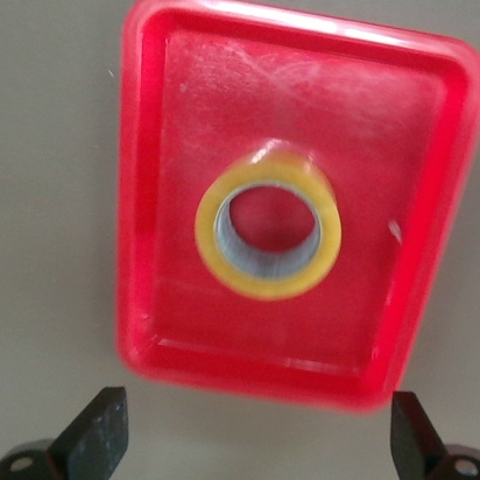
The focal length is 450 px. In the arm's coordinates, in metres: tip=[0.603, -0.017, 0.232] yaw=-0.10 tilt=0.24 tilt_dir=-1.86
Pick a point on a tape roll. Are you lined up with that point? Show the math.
Tape roll: at (262, 275)
Spot straight below the gripper: (290, 210)
Offset right in the picture ≈ -0.022 m
Offset up in the picture ≈ -0.042 m
Picture right, in the arm's axes = (cos(yaw), sin(yaw)) = (cos(-0.10), sin(-0.10)) = (0.995, -0.100)
Picture up, in the arm's axes = (-sin(yaw), cos(yaw)) = (0.100, 0.995)
Move = offset right · picture right + offset up · picture up = -0.022 · (0.995, -0.100) + (-0.042) · (0.100, 0.995) = (-0.026, -0.040) m
Goal = tip + move = (0.603, -0.017) + (-0.026, -0.040) = (0.577, -0.057) m
Length of the move = √((-0.026)² + (-0.040)²) = 0.048 m
Lined up (within 0.02 m)? 0.048 ≥ 0.02, so no
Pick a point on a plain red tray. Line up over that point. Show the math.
Plain red tray: at (224, 77)
Spot straight below the gripper: (290, 210)
Offset right in the picture ≈ -0.051 m
Offset up in the picture ≈ 0.109 m
Picture right, in the arm's axes = (cos(yaw), sin(yaw)) = (cos(-0.10), sin(-0.10)) = (0.995, -0.100)
Picture up, in the arm's axes = (-sin(yaw), cos(yaw)) = (0.100, 0.995)
Move = offset right · picture right + offset up · picture up = -0.051 · (0.995, -0.100) + 0.109 · (0.100, 0.995) = (-0.040, 0.114) m
Goal = tip + move = (0.603, -0.017) + (-0.040, 0.114) = (0.563, 0.097) m
Length of the move = √((-0.040)² + 0.114²) = 0.121 m
Lined up before moving (within 0.02 m)? 0.121 ≥ 0.02, so no
